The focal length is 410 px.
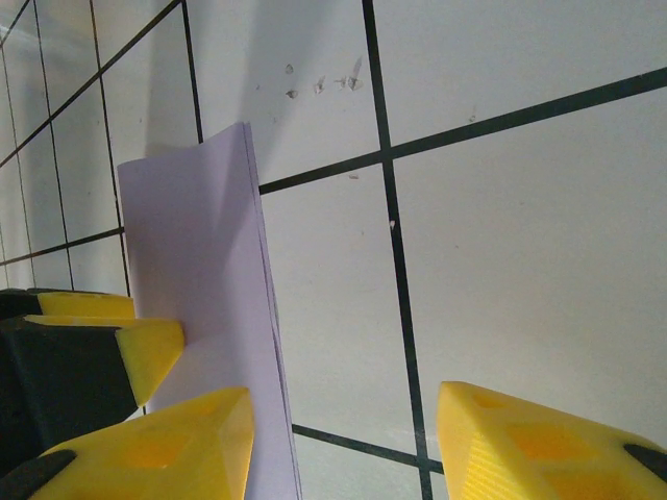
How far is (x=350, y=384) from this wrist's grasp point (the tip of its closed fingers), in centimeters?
5.8

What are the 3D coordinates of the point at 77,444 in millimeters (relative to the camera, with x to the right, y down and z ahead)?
(-42, 31, 67)

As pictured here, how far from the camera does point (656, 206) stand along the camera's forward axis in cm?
8.9

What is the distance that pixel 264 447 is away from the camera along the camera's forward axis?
0.186 metres

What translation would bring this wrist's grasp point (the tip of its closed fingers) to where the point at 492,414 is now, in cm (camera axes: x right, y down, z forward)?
(2.6, -0.6, -2.0)

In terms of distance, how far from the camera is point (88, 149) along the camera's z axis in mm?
280

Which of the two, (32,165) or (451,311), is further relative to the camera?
(32,165)

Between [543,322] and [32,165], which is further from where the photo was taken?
[32,165]

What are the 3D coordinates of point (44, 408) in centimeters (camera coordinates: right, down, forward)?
(-10.8, 5.8, 15.2)

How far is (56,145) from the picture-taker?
31.8 centimetres

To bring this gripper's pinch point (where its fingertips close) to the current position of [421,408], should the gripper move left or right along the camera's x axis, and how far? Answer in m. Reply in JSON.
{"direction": "right", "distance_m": 0.026}

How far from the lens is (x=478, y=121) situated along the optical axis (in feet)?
0.367

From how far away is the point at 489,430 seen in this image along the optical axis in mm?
67

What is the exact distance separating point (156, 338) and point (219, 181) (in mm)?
75

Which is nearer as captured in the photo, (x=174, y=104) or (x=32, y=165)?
(x=174, y=104)

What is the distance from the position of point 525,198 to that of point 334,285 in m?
0.071

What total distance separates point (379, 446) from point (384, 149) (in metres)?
0.101

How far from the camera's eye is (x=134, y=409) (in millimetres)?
170

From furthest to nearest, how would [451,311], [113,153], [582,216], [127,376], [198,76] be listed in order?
1. [113,153]
2. [198,76]
3. [127,376]
4. [451,311]
5. [582,216]

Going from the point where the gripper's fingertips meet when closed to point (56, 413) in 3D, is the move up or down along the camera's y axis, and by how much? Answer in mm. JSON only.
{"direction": "down", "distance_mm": 25}

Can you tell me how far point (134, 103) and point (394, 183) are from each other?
0.179 m

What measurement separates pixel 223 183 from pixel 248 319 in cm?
6.2

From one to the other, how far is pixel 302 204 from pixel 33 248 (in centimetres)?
35.0

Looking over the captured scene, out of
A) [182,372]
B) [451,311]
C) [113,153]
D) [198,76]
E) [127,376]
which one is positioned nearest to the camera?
[451,311]

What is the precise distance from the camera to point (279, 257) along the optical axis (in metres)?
0.167

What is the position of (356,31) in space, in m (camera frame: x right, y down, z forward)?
(0.008, -0.073, 0.134)

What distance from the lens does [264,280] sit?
6.88 inches
